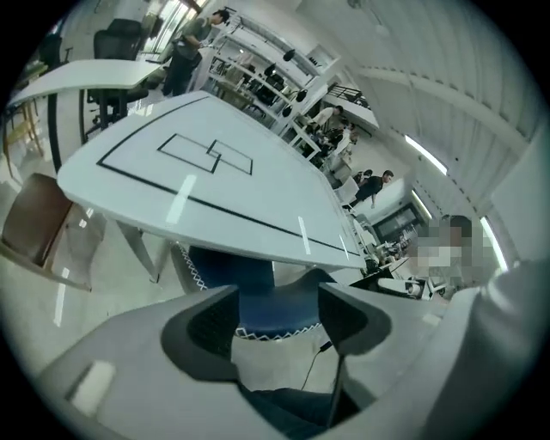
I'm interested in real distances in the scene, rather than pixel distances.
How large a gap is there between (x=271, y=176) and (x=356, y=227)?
4.147 feet

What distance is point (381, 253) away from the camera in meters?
2.55

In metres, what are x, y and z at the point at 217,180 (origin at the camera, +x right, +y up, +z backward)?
(-0.093, 0.067, -0.193)

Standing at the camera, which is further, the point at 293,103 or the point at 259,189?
the point at 293,103

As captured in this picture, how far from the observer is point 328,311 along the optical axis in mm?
69

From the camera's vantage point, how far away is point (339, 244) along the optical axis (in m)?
0.37

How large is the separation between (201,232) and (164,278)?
778 mm

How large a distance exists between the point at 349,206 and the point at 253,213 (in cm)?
245.2

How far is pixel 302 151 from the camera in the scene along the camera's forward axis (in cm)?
289.8

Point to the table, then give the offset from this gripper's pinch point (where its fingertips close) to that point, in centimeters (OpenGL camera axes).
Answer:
[216, 189], offset (-9.7, 10.2, -7.2)

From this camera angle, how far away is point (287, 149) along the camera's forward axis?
0.55 metres

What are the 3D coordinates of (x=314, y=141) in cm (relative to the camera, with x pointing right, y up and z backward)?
(76.6, 159.9, -228.6)

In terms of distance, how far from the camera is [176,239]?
0.12 metres

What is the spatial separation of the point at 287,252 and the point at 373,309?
6.93 inches

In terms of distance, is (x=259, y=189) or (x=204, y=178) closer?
(x=204, y=178)

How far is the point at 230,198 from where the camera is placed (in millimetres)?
193

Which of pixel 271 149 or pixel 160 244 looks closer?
pixel 271 149

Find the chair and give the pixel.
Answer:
[257,291]

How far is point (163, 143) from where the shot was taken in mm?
150
